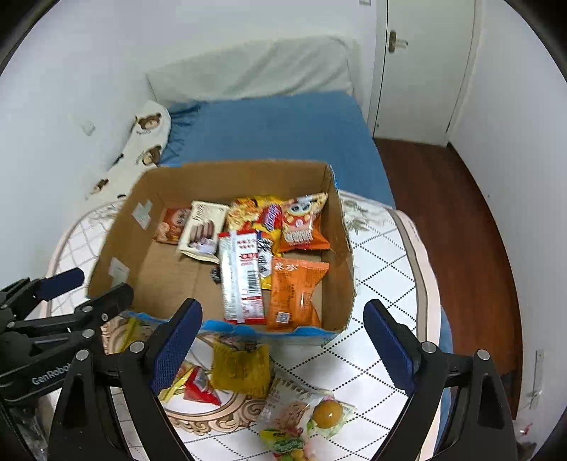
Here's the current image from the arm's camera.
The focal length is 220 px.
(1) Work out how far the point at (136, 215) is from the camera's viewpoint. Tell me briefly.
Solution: Somewhere near 31.3 centimeters.
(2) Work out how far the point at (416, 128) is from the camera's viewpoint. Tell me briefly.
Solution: Somewhere near 140.8 centimeters.
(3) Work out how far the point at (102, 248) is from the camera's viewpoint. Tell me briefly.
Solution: Somewhere near 23.5 centimeters.
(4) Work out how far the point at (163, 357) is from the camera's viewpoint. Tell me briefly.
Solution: Somewhere near 6.9 centimeters.
